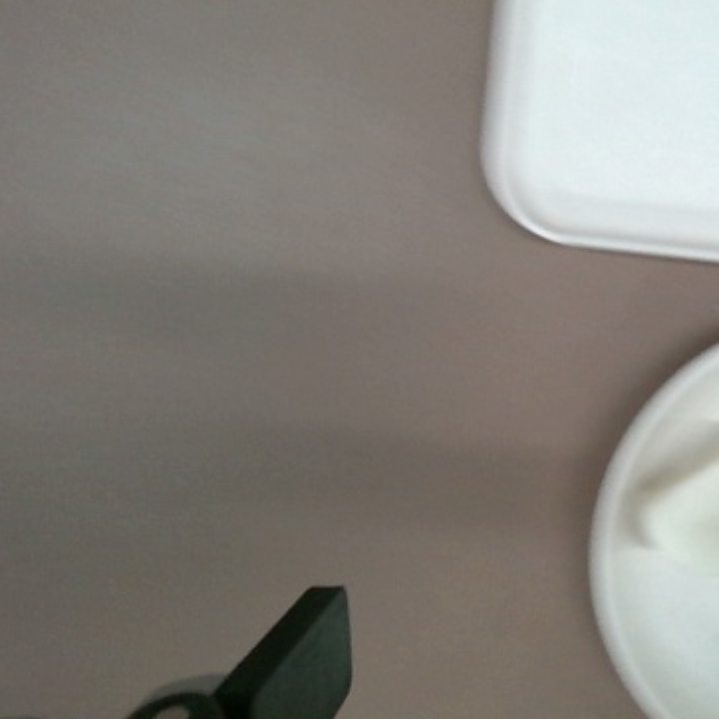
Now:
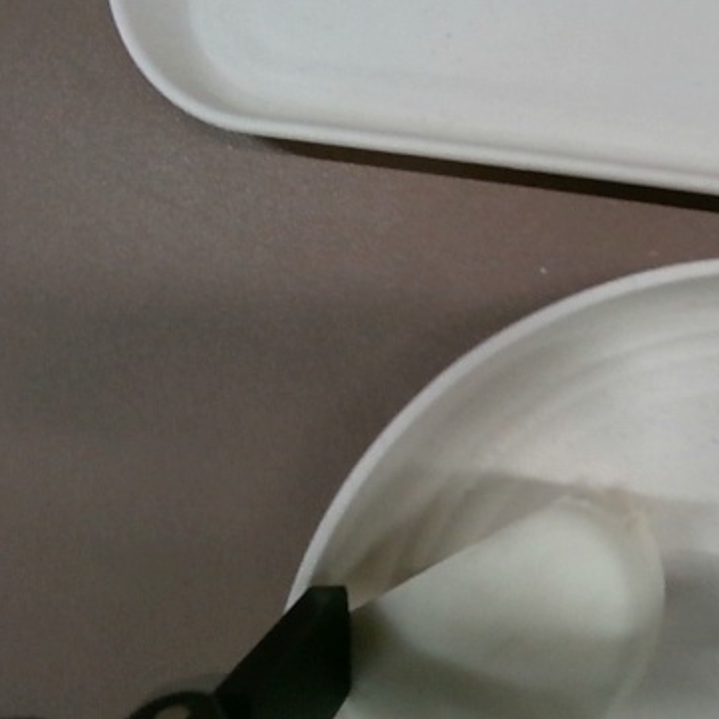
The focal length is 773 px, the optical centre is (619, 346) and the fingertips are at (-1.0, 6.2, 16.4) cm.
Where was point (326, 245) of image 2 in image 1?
[605, 299]
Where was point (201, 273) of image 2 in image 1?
[538, 315]
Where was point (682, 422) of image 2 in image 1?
out of view
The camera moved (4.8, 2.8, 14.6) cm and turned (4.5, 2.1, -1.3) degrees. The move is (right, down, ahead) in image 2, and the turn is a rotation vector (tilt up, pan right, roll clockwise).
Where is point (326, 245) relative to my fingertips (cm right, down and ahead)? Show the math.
Match in image 1: (605, 299)
Lens distortion: small
Without the rotation = (605, 299) rotated by (-4.5, -2.1, 1.3) degrees = (577, 359)
Parallax in x = 577 - 326 = 251 px
Pixels from centre = 577 - 619 = -42 px
Depth = (focal length × move right - pixels from centre × move ahead) / parallax = (773 × 4.8 - (-42) × 14.6) / 251 = (3710.4 - (-613.2)) / 251 = 4323.6 / 251 = 17.2 cm
Right of the camera = (x - centre x) × depth / focal length = (326 - 619) × 17.2 / 773 = -6.5 cm
Down from the camera = (y - centre y) × depth / focal length = (245 - 346) × 17.2 / 773 = -2.2 cm
From the fingertips = (right, down, depth) - fingertips = (-6.5, -2.2, 17.2) - (-1.0, 6.2, 16.4) = (-5.5, -8.4, 0.8) cm
Between the fingers? no
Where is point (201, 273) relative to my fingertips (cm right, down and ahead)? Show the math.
Match in image 1: (538, 315)
Lens distortion: small
Without the rotation = (538, 315) rotated by (-4.5, -2.1, 1.3) degrees = (509, 374)
Parallax in x = 509 - 201 = 308 px
Pixels from centre = 509 - 619 = -110 px
Depth = (focal length × move right - pixels from centre × move ahead) / parallax = (773 × 4.8 - (-110) × 14.6) / 308 = (3710.4 - (-1606)) / 308 = 5316.4 / 308 = 17.3 cm
Right of the camera ≈ -9.5 cm
Down from the camera ≈ -1.7 cm
From the fingertips = (right, down, depth) - fingertips = (-9.5, -1.7, 17.3) - (-1.0, 6.2, 16.4) = (-8.5, -7.9, 0.9) cm
Between the fingers? no
